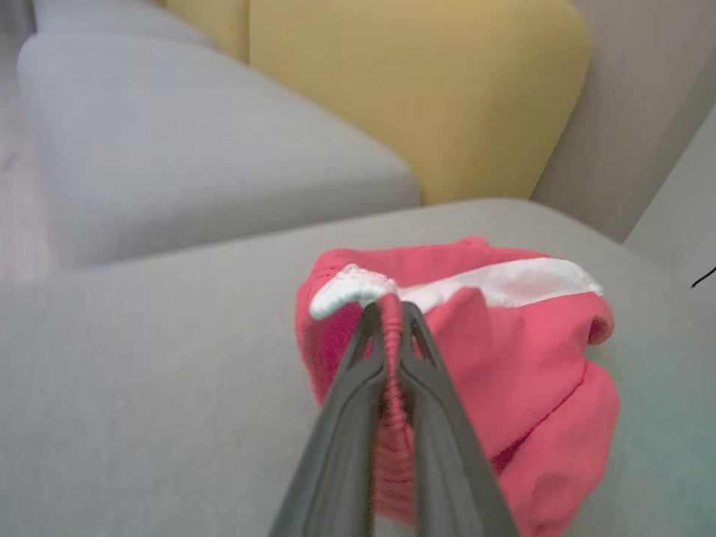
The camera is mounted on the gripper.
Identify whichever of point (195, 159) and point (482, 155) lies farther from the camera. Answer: Between point (195, 159) and point (482, 155), the greater distance from the camera belongs to point (482, 155).
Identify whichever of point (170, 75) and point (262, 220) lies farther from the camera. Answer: Between point (170, 75) and point (262, 220), the greater distance from the camera belongs to point (170, 75).
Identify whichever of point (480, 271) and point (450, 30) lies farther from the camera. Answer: Between point (480, 271) and point (450, 30), the greater distance from the camera belongs to point (450, 30).
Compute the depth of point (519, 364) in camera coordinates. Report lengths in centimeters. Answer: The camera is separated from point (519, 364) by 20.9 centimeters.
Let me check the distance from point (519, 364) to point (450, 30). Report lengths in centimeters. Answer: From point (519, 364) to point (450, 30) it is 69.2 centimeters.
